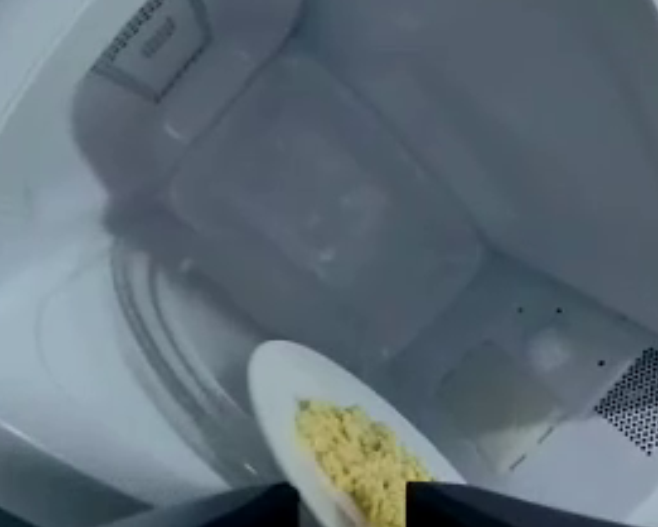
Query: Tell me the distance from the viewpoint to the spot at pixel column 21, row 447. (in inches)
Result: About 2.9 inches
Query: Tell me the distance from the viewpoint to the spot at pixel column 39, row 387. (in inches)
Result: About 3.4 inches
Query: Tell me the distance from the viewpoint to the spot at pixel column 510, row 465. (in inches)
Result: About 8.5 inches
